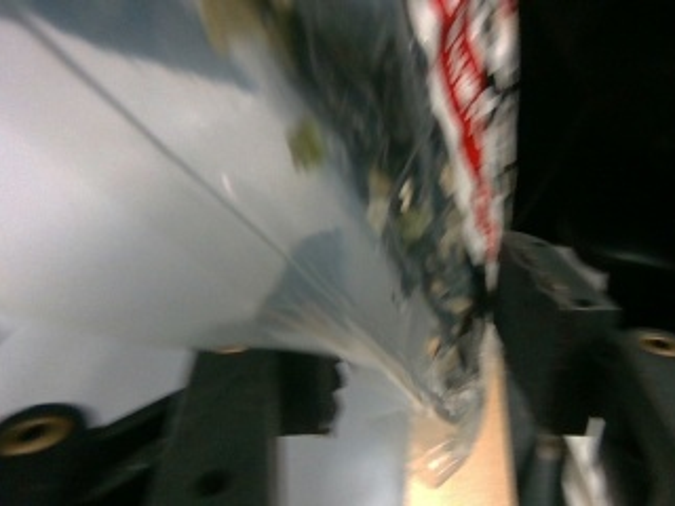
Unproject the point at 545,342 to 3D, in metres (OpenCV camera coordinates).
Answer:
(0.037, 0.016, 0.078)

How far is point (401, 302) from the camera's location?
8.9 centimetres

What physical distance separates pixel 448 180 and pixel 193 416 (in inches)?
2.30

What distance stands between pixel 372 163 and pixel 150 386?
0.489ft

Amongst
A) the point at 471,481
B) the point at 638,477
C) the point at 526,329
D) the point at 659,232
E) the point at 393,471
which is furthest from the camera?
the point at 659,232

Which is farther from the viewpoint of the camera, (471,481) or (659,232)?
(659,232)

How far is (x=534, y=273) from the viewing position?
0.08m

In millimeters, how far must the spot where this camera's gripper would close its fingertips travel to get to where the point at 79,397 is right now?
140

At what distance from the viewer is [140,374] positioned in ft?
0.62

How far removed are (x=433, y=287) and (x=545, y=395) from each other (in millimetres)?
29

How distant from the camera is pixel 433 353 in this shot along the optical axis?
0.313 ft

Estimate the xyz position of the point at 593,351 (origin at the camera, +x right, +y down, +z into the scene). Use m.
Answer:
(0.043, 0.016, 0.073)

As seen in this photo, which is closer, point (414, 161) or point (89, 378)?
point (414, 161)

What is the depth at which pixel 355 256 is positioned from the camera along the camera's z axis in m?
0.08

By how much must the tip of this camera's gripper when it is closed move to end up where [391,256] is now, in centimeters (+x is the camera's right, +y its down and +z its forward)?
(-1.0, -0.7, -2.7)

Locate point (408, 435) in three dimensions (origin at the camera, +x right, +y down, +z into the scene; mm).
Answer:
(30, 76, 188)

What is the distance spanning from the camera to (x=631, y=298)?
316 mm

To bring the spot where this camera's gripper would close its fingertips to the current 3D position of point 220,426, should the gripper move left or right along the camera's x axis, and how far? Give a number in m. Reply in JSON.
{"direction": "left", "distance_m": 0.034}

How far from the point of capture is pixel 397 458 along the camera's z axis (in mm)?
181

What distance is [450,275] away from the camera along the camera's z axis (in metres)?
0.09

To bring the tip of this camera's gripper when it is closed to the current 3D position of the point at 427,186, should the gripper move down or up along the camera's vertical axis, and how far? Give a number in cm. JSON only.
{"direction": "up", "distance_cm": 2.0}

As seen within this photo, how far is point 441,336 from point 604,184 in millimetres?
298

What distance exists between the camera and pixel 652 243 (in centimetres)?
30.7

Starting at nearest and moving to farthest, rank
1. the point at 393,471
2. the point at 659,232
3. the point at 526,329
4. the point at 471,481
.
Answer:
the point at 526,329, the point at 393,471, the point at 471,481, the point at 659,232

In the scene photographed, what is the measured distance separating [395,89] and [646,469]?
2.69 inches

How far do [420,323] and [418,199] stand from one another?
0.03 metres

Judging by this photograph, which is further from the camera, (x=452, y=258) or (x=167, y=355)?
(x=167, y=355)
